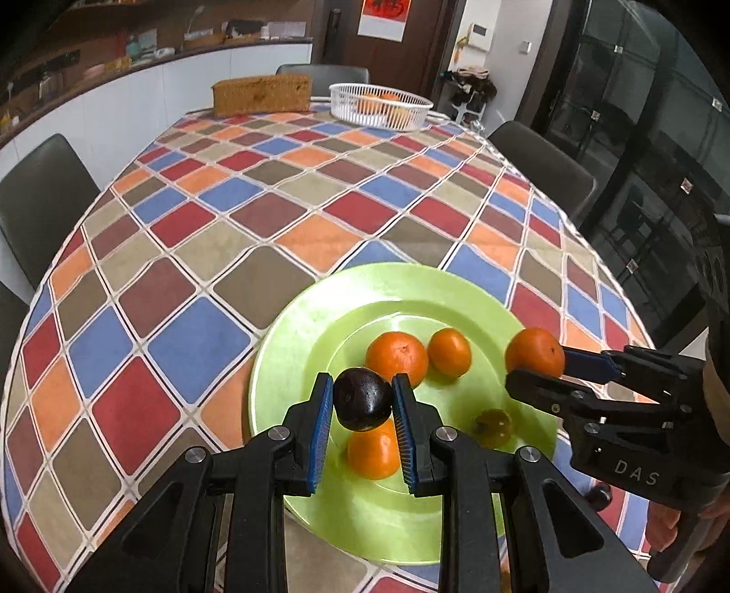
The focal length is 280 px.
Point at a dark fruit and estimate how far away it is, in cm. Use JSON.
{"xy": [362, 399], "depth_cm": 11.1}
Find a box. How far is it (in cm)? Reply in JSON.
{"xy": [262, 94], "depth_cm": 50.7}
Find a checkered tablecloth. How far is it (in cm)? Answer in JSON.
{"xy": [227, 227], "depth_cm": 26.4}
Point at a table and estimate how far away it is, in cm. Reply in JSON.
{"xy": [273, 200], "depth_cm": 30.3}
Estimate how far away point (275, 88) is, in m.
0.505
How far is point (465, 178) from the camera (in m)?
0.433
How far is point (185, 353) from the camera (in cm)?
17.7
